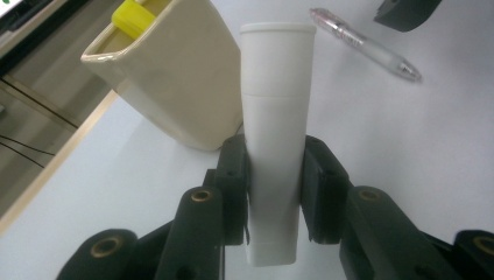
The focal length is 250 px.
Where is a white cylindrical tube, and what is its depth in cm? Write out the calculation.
Location: (277, 134)
Endpoints: (277, 23), (277, 265)
Apparent size = 265 − 23 = 242 px
Real size ≈ 9.0 cm
Distance = focal length × real size ÷ apparent size = 250 × 9.0 ÷ 242 = 9.3 cm
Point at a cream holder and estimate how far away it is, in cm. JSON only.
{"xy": [175, 88], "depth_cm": 15.9}
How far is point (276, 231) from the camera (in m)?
0.096
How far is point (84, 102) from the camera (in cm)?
136.5
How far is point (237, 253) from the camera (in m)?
0.156
